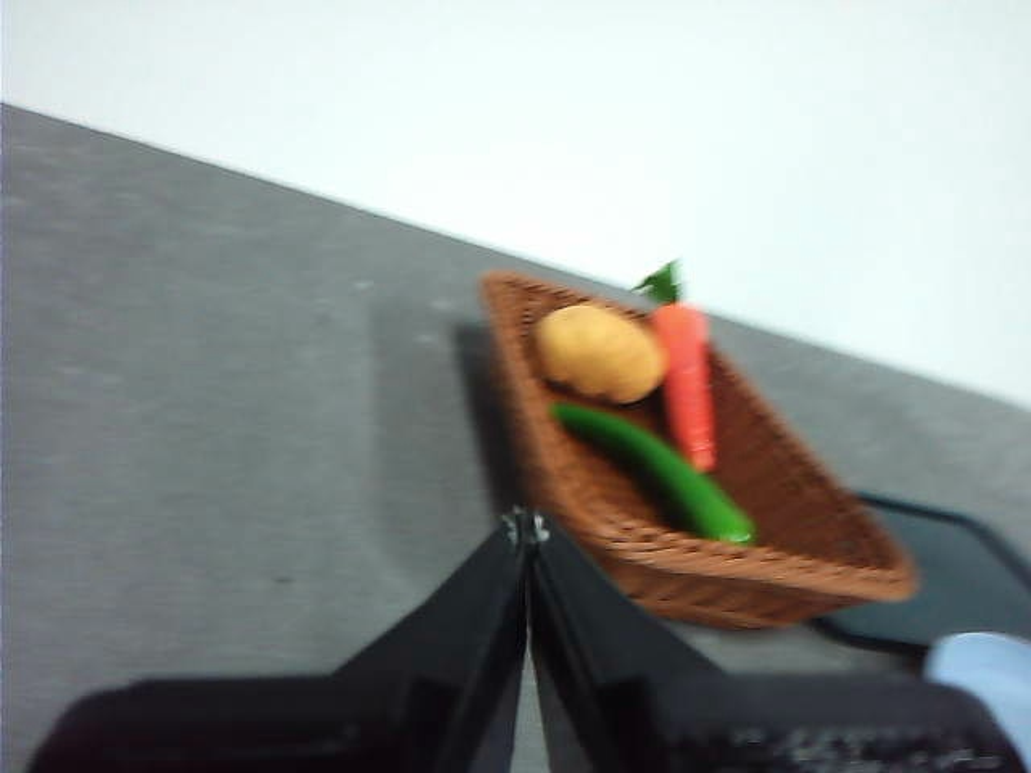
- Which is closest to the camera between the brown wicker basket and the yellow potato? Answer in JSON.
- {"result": "brown wicker basket"}
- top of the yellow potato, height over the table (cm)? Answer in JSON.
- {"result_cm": 6.6}
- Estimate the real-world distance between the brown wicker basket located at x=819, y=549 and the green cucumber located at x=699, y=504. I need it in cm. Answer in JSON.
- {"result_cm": 7.0}
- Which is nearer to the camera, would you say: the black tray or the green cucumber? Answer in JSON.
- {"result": "green cucumber"}
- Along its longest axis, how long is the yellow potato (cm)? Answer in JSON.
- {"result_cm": 9.2}
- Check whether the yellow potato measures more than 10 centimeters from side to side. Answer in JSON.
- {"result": false}
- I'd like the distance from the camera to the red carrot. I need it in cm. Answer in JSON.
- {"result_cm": 51.7}
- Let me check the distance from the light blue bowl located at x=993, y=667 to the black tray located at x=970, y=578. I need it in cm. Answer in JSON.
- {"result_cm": 12.1}
